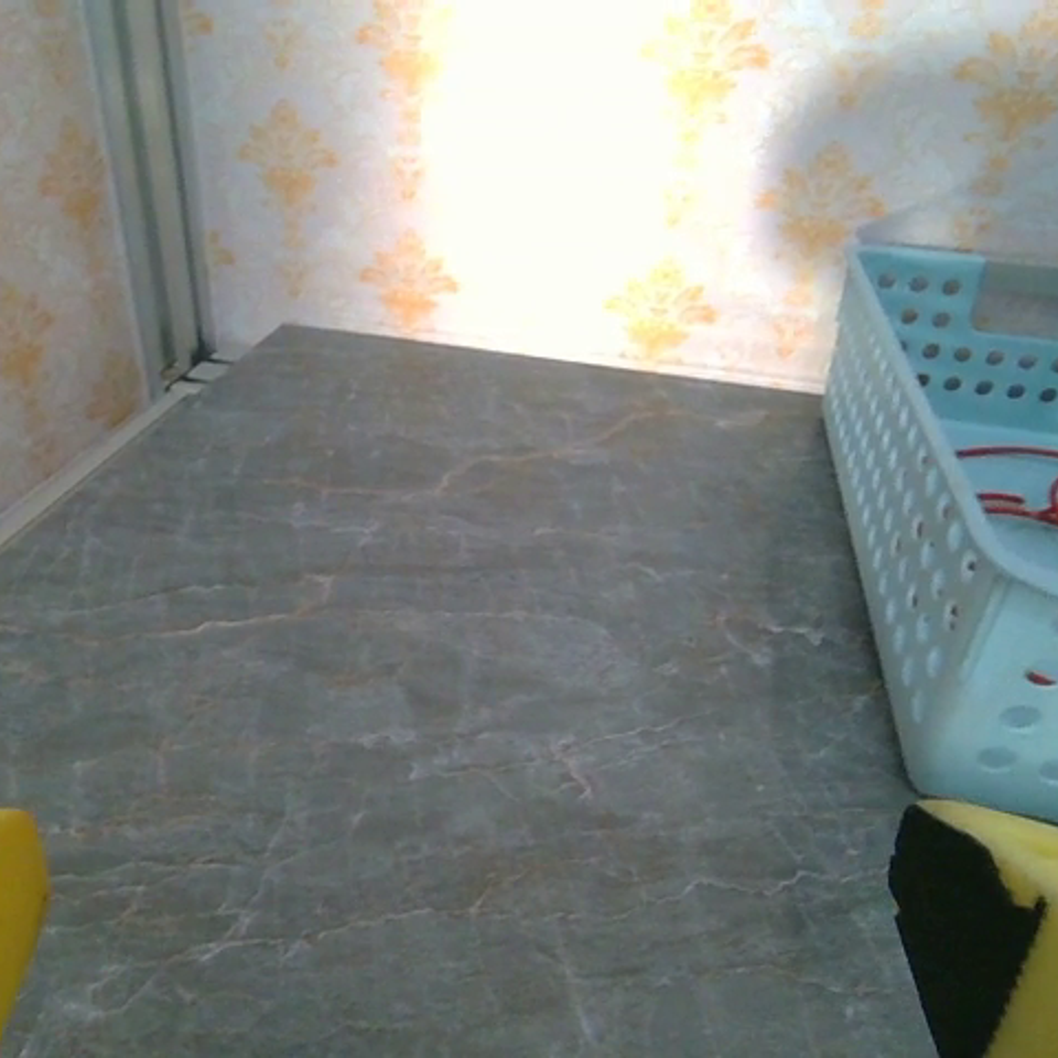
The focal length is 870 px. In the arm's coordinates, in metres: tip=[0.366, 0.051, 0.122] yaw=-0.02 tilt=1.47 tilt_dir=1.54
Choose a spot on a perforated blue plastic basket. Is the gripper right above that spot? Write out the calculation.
Perforated blue plastic basket: at (1026, 677)
Going straight down, the gripper lands: below the image
Error right in the image ≈ 0.137 m
Error up in the image ≈ 0.096 m
Image right, in the arm's axes = (cos(yaw), sin(yaw)) = (cos(-0.02), sin(-0.02)) = (1.000, -0.020)
Image up, in the arm's axes = (-sin(yaw), cos(yaw)) = (0.020, 1.000)
Move = error right × image right + error up × image up = 0.137 × (1.000, -0.020) + 0.096 × (0.020, 1.000) = (0.139, 0.093) m
Target = tip + move = (0.366, 0.051) + (0.139, 0.093) = (0.505, 0.144) m
Distance to move = √(0.139² + 0.093²) = 0.167 m
Lined up (within 0.02 m)? 0.167 ≥ 0.02, so no
